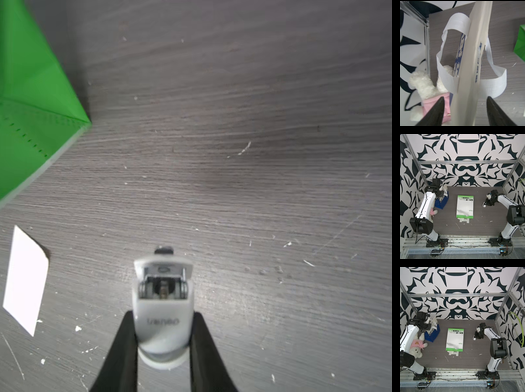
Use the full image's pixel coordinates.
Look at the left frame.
(1) Of the white stapler at (162, 298) and pixel (241, 30), which sits deeper in the scene? Answer in a sentence.
Solution: It's pixel (241, 30).
(2) Out of pixel (347, 149) and pixel (150, 165), which is closer in? Answer in a sentence.
Solution: I'd say pixel (347, 149).
(3) How far does the camera sit from pixel (256, 342), in mm? Tell me briefly.
Solution: Approximately 189 mm.
(4) How far does pixel (52, 378) lie from the point of view of this shot, in mm? Tell me briefly.
Solution: About 290 mm.
